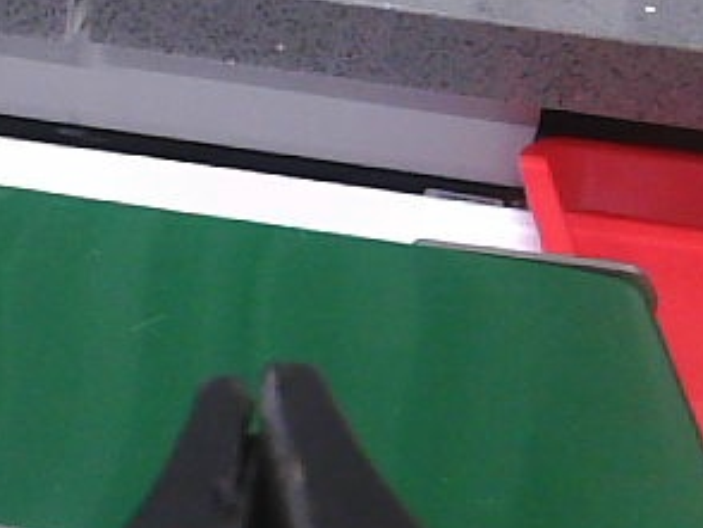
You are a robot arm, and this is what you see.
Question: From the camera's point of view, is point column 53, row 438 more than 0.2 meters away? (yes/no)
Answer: yes

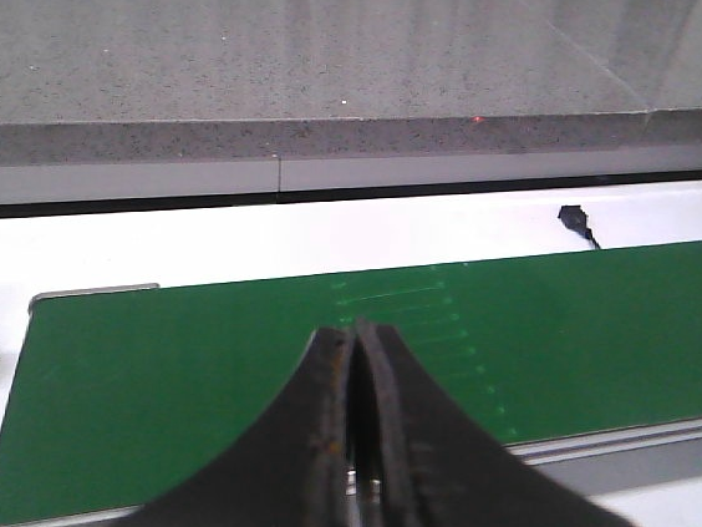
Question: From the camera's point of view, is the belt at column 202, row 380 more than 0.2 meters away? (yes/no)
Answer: yes

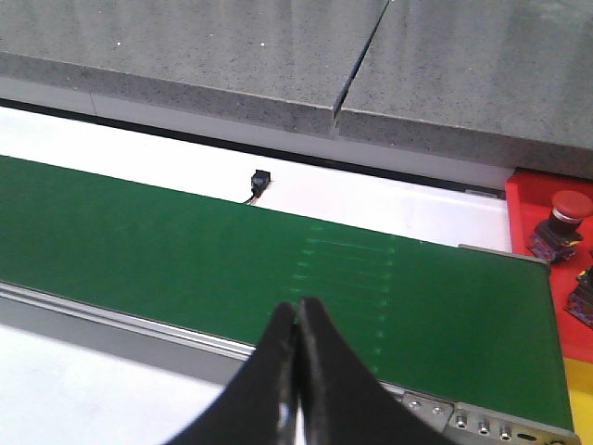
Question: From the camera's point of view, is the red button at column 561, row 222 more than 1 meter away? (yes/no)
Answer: no

